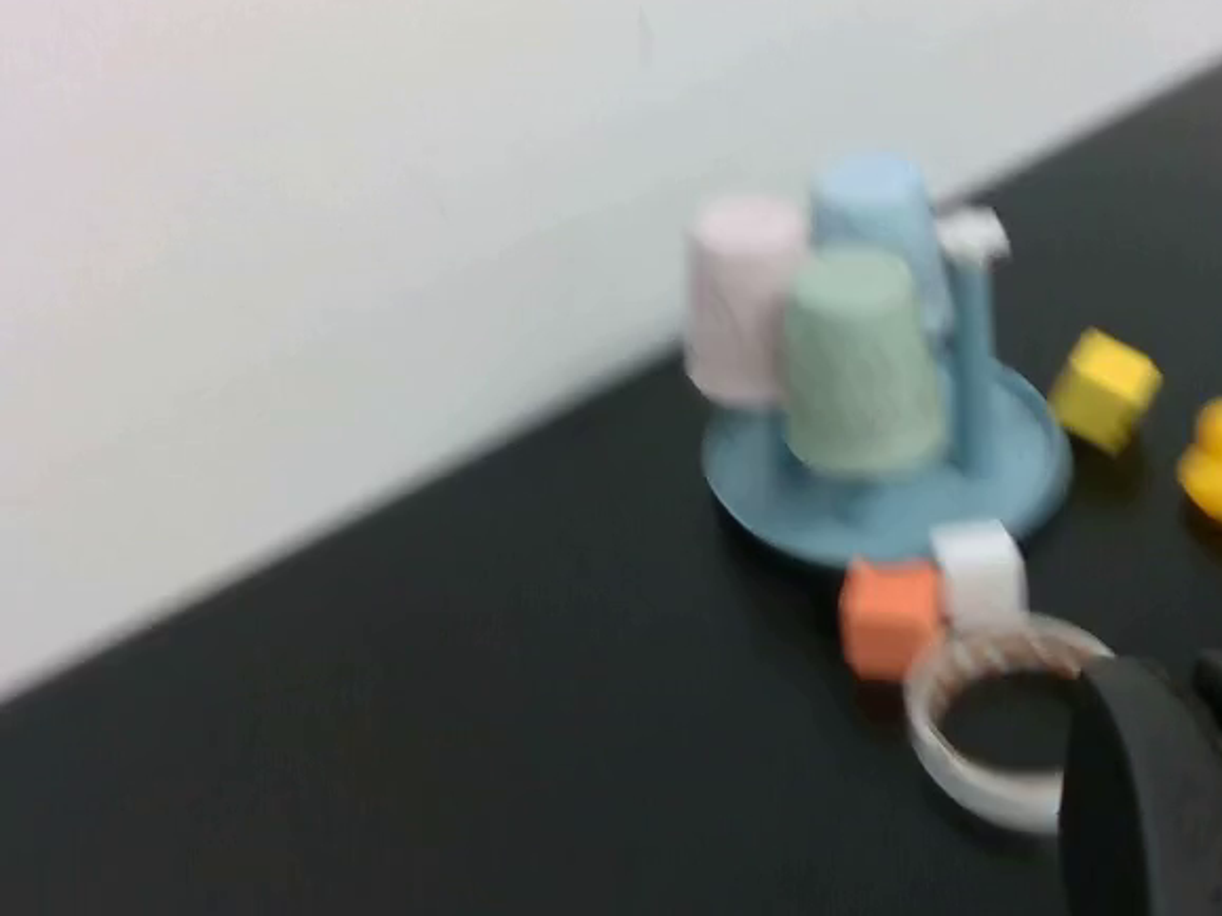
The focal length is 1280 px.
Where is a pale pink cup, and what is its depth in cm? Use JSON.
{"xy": [748, 239], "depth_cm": 64.4}
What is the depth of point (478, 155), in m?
0.708
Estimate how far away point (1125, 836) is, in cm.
9.7
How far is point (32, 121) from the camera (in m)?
0.561
